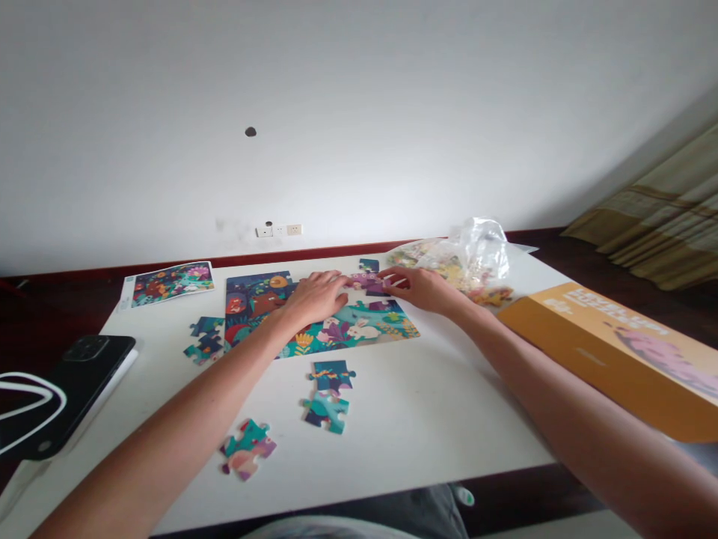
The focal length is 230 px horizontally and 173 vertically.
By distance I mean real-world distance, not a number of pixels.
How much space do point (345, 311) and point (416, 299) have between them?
0.12 meters

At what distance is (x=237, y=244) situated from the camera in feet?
4.08

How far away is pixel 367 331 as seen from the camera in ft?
1.30

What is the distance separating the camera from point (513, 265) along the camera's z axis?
22.07 inches

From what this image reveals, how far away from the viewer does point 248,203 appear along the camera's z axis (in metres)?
1.16

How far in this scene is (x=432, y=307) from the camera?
0.39m

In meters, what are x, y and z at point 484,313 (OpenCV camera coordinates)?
(0.161, 0.078, 0.366)

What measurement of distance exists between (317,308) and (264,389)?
0.523 ft

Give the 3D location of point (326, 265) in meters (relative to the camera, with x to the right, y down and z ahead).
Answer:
(-0.076, -0.011, 0.525)

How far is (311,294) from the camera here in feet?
1.22

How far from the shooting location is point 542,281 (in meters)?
0.56

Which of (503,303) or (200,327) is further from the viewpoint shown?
(503,303)

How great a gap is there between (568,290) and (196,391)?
57.1cm

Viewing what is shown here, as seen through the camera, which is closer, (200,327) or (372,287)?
(200,327)

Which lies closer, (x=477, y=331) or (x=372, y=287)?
(x=477, y=331)

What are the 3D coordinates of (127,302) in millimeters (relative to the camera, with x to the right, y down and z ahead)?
(-442, 86, 352)

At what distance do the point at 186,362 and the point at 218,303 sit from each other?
13.7 cm

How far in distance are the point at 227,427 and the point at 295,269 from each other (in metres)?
0.35

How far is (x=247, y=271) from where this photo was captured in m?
0.47

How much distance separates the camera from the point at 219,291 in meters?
0.41

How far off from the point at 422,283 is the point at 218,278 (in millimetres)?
392
